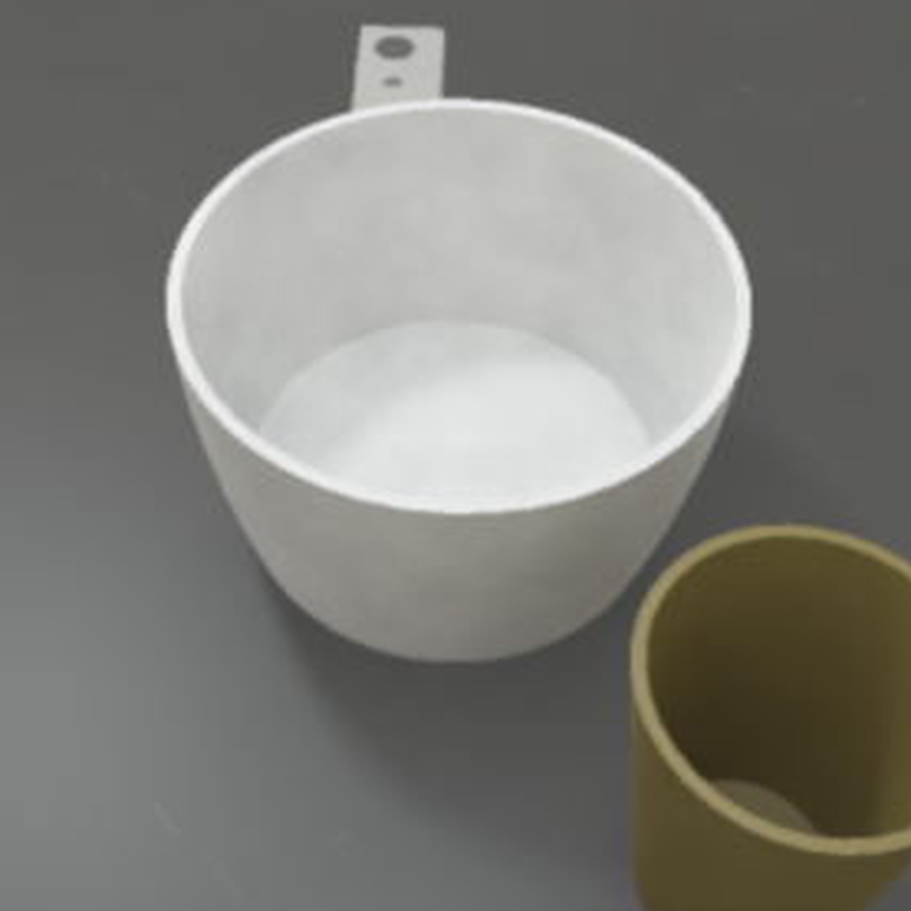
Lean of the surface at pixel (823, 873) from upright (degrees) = 7
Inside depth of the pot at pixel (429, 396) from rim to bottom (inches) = 3
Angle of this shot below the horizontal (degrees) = 51
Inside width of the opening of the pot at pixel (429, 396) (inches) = 6
